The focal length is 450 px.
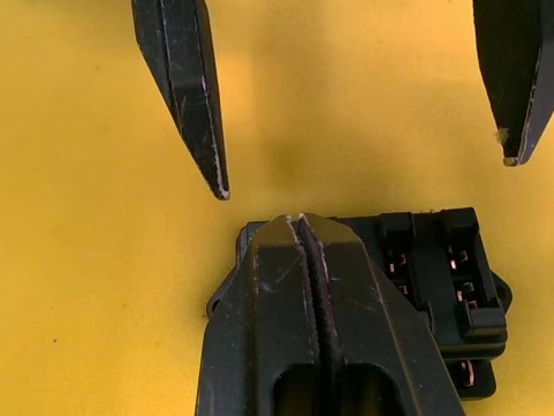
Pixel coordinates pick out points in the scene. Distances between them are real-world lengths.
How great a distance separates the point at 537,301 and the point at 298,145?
81mm

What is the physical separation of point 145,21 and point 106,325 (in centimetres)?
7.6

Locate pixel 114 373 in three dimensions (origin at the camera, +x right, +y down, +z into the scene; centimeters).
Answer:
(-4.1, 4.2, 11.1)

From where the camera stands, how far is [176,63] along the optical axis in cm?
9.6

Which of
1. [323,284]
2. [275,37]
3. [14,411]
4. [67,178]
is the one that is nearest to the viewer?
[323,284]

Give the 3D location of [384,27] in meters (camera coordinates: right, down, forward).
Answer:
(0.039, -0.066, 0.162)

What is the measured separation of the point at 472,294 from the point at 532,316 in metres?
0.031

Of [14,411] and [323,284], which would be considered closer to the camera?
[323,284]

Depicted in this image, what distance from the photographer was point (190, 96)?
97 mm

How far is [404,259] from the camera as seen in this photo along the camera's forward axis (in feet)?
0.372

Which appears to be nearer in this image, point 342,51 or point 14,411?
point 14,411

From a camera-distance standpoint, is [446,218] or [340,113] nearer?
[446,218]

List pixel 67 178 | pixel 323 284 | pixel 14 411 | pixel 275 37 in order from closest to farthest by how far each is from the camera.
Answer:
pixel 323 284, pixel 14 411, pixel 67 178, pixel 275 37

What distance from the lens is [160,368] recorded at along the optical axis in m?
0.112

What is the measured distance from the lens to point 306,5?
6.46 inches

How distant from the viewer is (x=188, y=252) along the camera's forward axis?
12.4 centimetres

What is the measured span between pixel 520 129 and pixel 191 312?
94 mm

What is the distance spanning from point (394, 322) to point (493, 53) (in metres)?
0.086

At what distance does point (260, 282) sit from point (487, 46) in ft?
0.308

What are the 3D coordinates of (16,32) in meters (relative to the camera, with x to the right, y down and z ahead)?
(-0.093, -0.063, 0.152)

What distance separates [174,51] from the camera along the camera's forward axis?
95 mm

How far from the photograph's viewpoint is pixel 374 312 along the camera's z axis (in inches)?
2.56

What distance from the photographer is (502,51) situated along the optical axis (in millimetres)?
112
